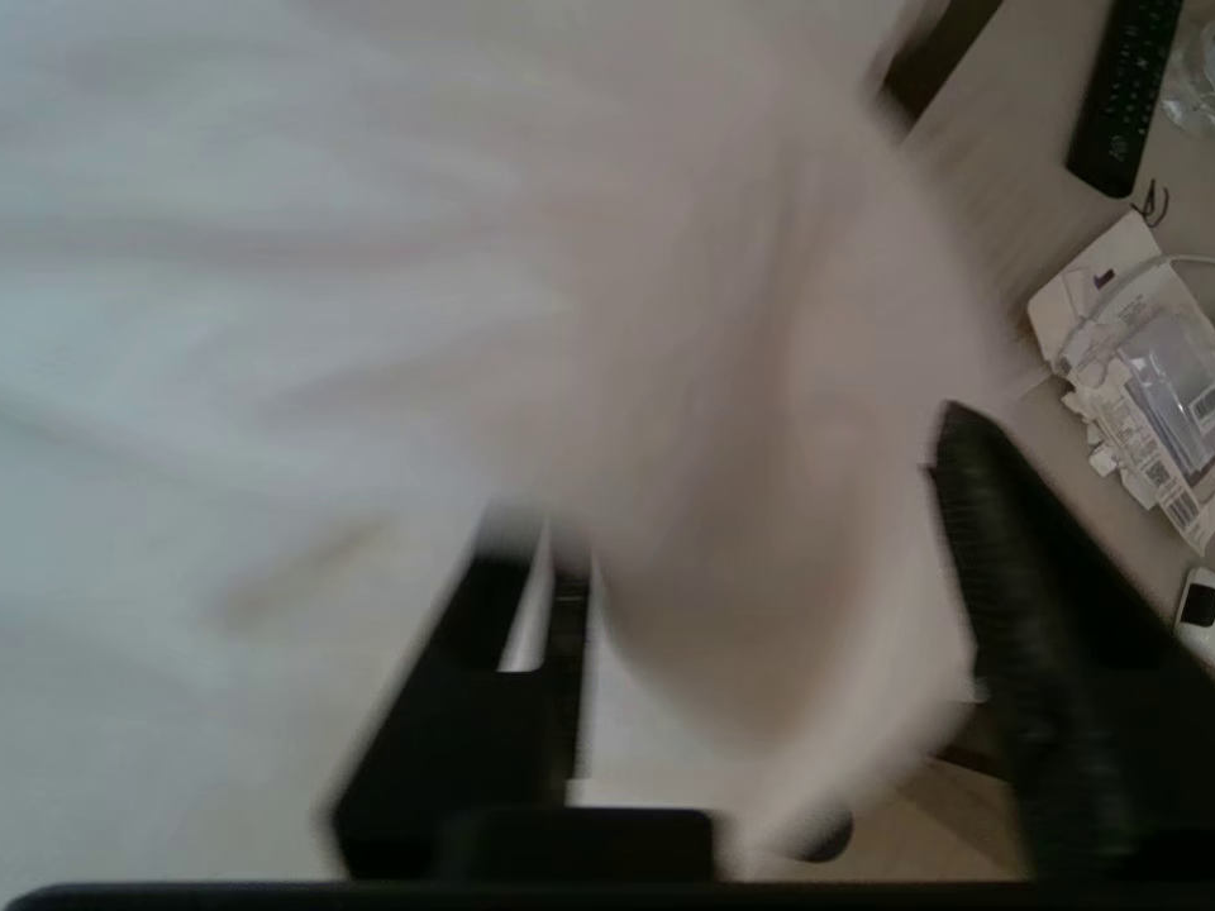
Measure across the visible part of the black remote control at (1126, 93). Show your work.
Actual size ~ 4.4 cm
Opposite edges: (1087, 82), (1157, 102)
Size in the image = sqrt((1157 - 1087)**2 + (102 - 82)**2) = 73 px
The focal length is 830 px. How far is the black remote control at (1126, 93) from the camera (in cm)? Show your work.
Distance from the camera = focal length * actual size / size in the image = 830 * 4.4 / 73 = 50.0 cm
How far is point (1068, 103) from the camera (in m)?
0.481
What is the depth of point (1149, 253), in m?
0.475
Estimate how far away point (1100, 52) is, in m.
0.492
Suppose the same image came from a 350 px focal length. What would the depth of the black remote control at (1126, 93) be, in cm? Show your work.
Distance from the camera = focal length * actual size / size in the image = 350 * 4.4 / 73 = 21.1 cm
